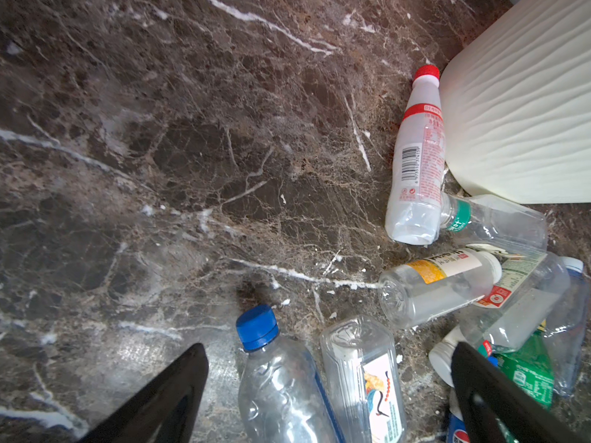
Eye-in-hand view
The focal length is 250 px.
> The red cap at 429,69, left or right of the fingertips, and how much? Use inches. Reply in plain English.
4.8 in to the right, approximately.
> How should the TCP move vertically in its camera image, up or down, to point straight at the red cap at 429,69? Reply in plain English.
The gripper should go up.
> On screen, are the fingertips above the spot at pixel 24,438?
Yes.
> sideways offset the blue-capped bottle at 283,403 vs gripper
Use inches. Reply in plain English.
1.2 in to the left.
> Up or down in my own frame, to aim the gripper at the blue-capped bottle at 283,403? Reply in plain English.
The gripper should go down.
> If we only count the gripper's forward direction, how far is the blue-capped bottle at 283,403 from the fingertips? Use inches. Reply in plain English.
About 1.5 in, forward only.
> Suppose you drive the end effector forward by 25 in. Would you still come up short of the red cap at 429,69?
No
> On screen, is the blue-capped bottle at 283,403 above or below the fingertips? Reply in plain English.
In the picture, the blue-capped bottle at 283,403 is below the fingertips.
